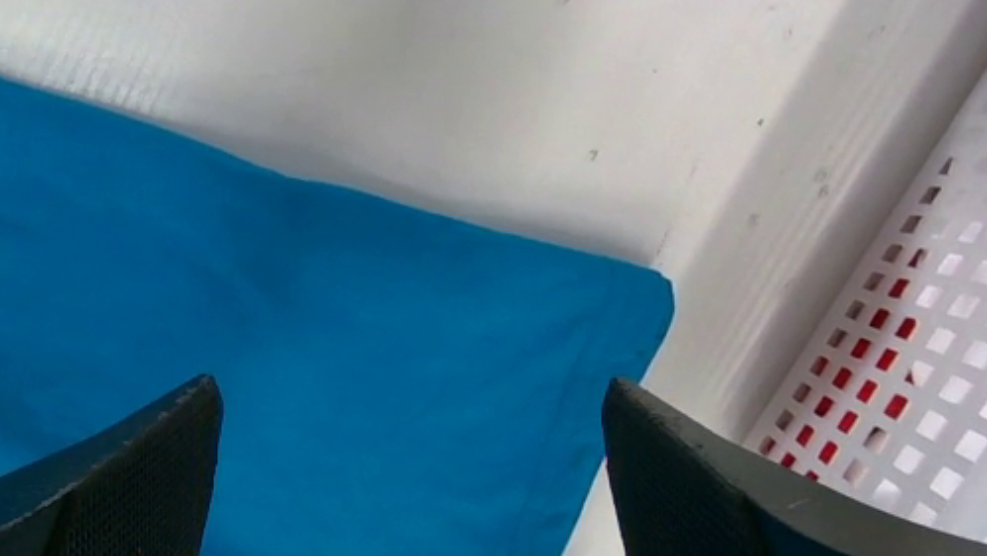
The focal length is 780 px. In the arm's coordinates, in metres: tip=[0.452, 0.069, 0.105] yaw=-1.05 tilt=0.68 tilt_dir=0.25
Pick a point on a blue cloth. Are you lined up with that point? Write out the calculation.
Blue cloth: at (12, 260)
Where the gripper would land if lowered vertically: (357, 290)
Gap right in the image: about -0.094 m
Gap up in the image: about 0.013 m
Image right, in the arm's axes = (cos(yaw), sin(yaw)) = (cos(-1.05), sin(-1.05)) = (0.498, -0.867)
Image up, in the arm's axes = (-sin(yaw), cos(yaw)) = (0.867, 0.498)
Move = gap right * image right + gap up * image up = -0.094 * (0.498, -0.867) + 0.013 * (0.867, 0.498) = (-0.036, 0.088) m
Target = tip + move = (0.452, 0.069) + (-0.036, 0.088) = (0.416, 0.157) m
Length of the move = sqrt((-0.036)^2 + 0.088^2) = 0.095 m
Lined up (within 0.02 m)? 0.095 >= 0.02, so no
